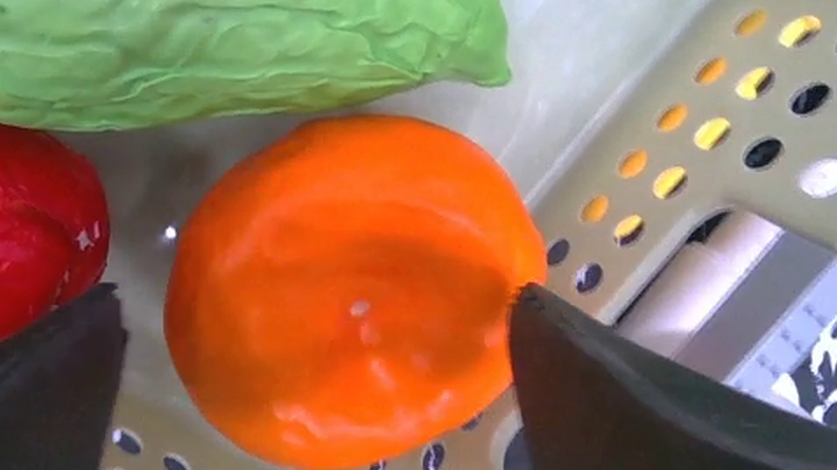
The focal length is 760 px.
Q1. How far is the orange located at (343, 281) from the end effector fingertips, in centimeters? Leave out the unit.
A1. 1.4

